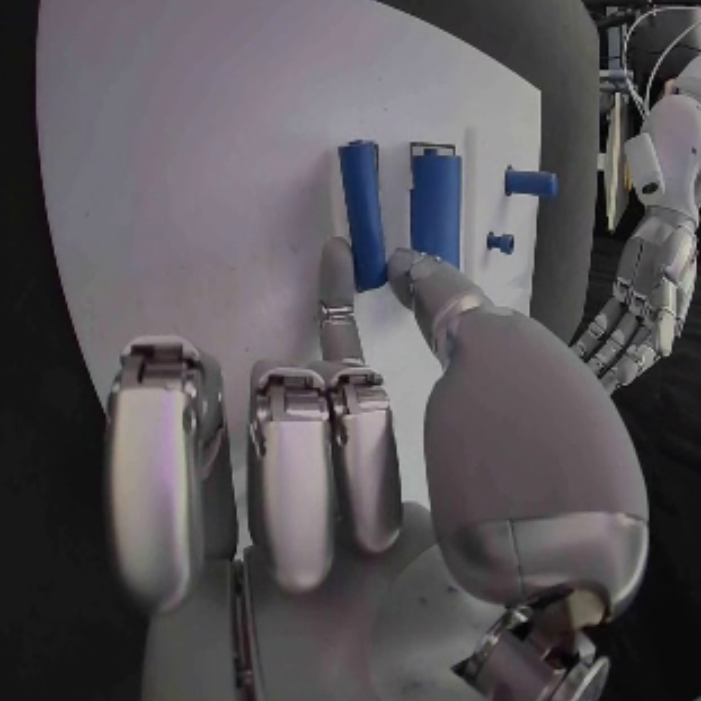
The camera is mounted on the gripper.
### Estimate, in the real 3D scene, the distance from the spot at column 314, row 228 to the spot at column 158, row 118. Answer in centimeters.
Around 7.5 cm, point to point.

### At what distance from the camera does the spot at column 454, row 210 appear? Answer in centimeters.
Close to 14.1 cm.

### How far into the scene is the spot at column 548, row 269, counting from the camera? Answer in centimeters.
Roughly 35.2 cm from the viewpoint.

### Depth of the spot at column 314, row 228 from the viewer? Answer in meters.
Approximately 0.134 m.

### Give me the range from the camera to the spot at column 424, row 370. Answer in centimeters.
Close to 20.9 cm.

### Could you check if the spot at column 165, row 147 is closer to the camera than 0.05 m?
No

